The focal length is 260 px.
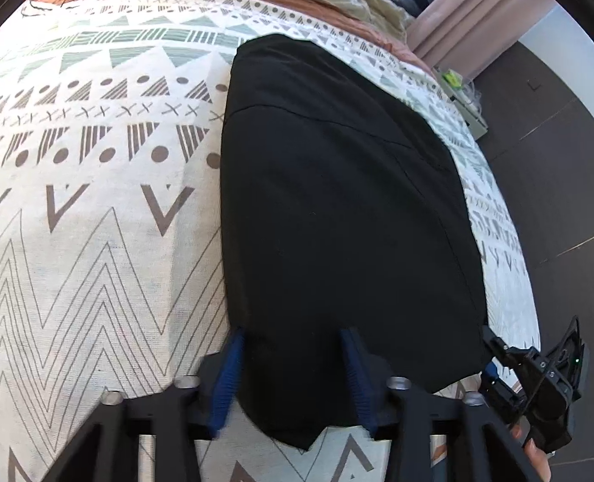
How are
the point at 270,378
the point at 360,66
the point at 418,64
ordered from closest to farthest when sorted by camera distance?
the point at 270,378 < the point at 360,66 < the point at 418,64

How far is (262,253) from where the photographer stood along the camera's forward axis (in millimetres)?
138

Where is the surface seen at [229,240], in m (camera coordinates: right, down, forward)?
(-0.038, -0.001, 0.146)

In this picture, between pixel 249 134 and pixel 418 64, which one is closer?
pixel 249 134

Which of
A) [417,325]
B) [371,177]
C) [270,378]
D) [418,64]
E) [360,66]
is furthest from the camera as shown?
[418,64]

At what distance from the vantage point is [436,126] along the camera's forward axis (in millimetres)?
483

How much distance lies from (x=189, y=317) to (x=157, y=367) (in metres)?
0.036

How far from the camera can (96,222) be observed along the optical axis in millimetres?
133

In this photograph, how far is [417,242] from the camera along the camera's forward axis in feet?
0.680

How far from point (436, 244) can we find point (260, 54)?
0.271 meters

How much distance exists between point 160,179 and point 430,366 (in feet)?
0.819

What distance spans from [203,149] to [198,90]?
9.3 cm

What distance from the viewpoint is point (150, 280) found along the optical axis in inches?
5.38

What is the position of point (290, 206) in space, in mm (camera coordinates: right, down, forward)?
(-4, -20, 155)

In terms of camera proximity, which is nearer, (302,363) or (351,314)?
(302,363)

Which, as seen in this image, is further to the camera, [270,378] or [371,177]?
[371,177]

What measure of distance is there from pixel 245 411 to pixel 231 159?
157mm

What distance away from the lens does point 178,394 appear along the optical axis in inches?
2.51

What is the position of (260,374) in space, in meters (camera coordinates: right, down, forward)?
(-0.018, 0.067, 0.118)

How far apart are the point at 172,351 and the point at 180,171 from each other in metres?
0.127

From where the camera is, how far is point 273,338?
4.88 inches

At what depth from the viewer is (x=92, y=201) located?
0.137 m

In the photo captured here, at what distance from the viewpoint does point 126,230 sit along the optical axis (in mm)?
141
